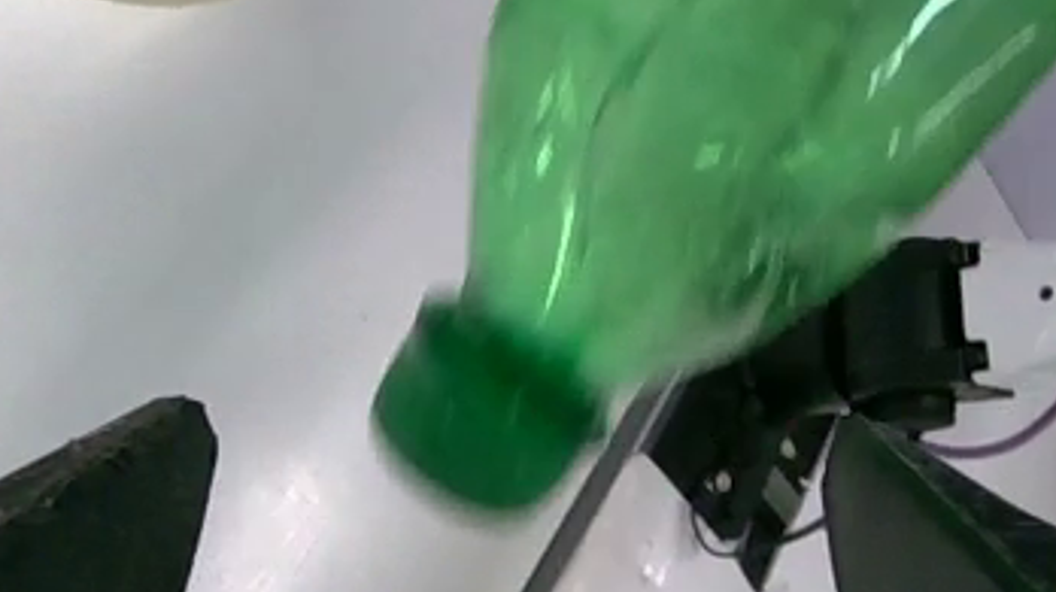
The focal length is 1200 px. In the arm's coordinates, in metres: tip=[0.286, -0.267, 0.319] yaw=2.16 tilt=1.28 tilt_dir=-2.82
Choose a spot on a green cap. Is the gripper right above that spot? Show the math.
Green cap: pixel (484, 408)
Going straight down, the gripper lands at: (506, 431)
Gap right in the picture ≈ -0.002 m
Gap up in the picture ≈ 0.002 m
Picture right, in the arm's axes = (cos(yaw), sin(yaw)) = (cos(2.16), sin(2.16)) = (-0.556, 0.831)
Picture up, in the arm's axes = (-sin(yaw), cos(yaw)) = (-0.831, -0.556)
Move = gap right × picture right + gap up × picture up = -0.002 × (-0.556, 0.831) + 0.002 × (-0.831, -0.556) = (-0.001, -0.003) m
Goal = tip + move = (0.286, -0.267) + (-0.001, -0.003) = (0.285, -0.270) m
Distance to move = √((-0.001)² + (-0.003)²) = 0.003 m
Lined up (within 0.02 m)? 0.003 < 0.02, so yes
